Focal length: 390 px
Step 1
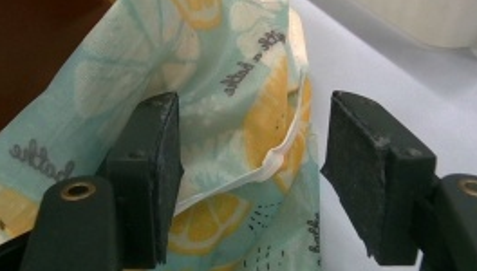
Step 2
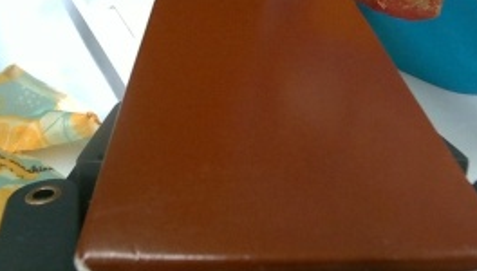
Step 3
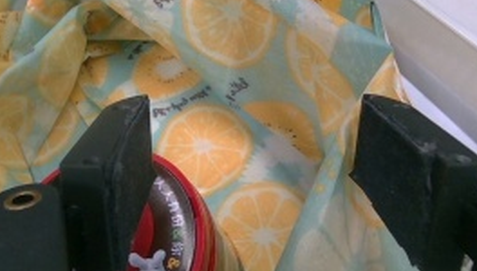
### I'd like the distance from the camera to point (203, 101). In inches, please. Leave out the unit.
9

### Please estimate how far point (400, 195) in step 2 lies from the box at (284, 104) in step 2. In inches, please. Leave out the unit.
1

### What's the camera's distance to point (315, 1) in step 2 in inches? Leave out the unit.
4

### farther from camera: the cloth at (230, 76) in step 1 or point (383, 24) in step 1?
point (383, 24) in step 1

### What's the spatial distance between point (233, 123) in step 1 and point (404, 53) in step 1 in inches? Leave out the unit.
4

